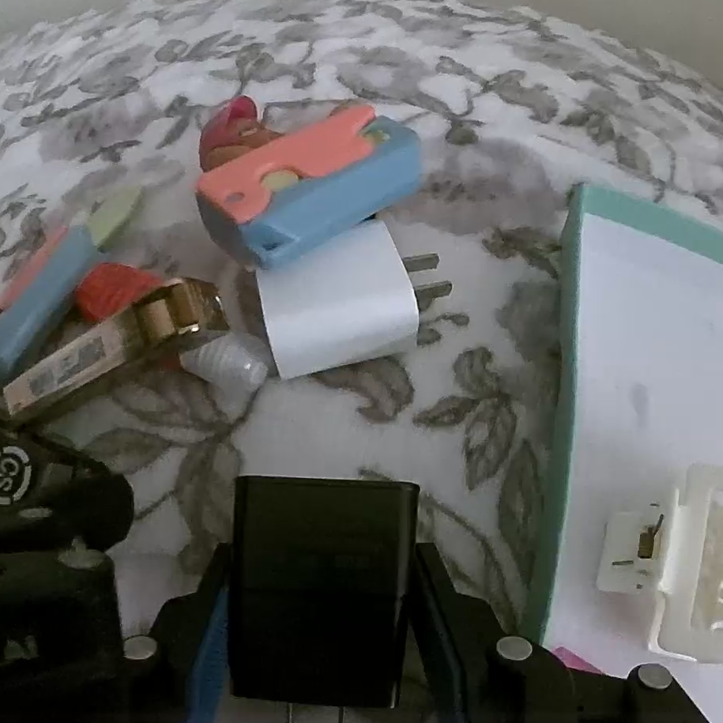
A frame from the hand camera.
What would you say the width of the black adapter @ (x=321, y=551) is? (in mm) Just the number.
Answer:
38
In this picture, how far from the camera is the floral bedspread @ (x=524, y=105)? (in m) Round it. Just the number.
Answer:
0.20
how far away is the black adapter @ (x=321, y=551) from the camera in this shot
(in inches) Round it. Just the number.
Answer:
4
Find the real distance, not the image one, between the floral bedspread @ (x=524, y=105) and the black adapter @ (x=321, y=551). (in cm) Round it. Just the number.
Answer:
24
